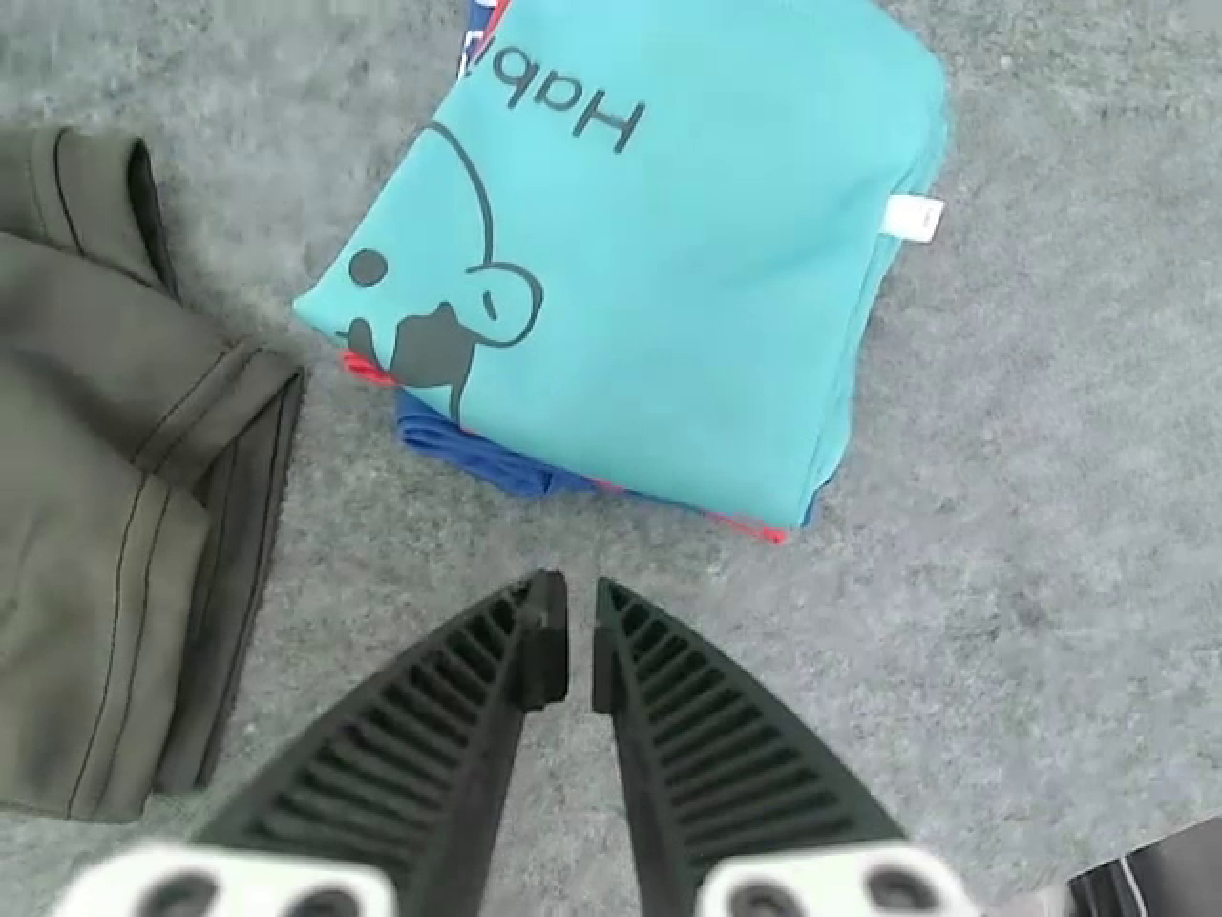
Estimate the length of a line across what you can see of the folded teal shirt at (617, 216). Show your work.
Physical size ≈ 13.5 cm
Edge pixels: (417, 135), (868, 318)
Size in the image = √((868 − 417)² + (318 − 135)²) = 487 px
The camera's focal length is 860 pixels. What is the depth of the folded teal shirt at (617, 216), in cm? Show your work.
Depth = focal length × physical size / size in the image = 860 × 13.5 / 487 = 23.8 cm
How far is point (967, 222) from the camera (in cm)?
33.4
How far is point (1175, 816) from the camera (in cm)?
33.2
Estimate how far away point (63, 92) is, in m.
0.26
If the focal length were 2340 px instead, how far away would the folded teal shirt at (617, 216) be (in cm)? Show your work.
Depth = focal length × physical size / size in the image = 2340 × 13.5 / 487 = 64.9 cm
